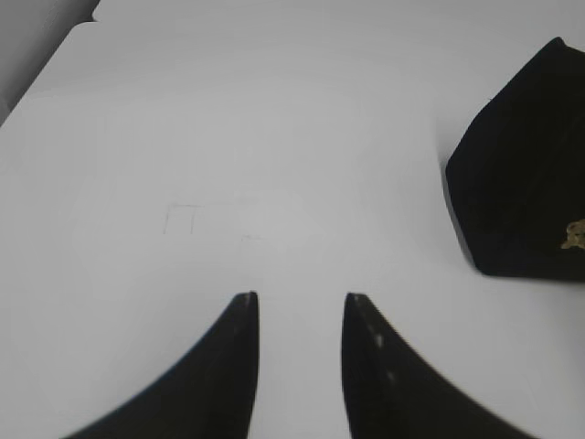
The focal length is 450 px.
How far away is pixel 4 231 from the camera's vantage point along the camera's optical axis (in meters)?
0.45

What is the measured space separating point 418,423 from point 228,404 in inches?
1.24

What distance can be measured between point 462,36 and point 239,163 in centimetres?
50.6

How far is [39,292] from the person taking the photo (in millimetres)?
402

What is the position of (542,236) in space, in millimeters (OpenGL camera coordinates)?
(217, -26, -396)

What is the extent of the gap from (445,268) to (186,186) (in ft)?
0.95

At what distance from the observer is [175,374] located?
0.08m

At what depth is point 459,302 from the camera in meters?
0.42

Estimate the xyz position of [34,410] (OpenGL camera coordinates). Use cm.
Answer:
(-19.4, -15.1, -33.5)

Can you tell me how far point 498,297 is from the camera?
1.400 ft

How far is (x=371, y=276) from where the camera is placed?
17.12 inches

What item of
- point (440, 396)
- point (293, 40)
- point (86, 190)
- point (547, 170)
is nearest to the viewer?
point (440, 396)

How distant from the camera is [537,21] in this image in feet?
2.78

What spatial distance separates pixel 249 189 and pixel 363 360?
421mm

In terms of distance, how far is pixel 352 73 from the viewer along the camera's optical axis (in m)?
0.69

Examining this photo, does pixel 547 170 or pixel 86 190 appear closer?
pixel 547 170
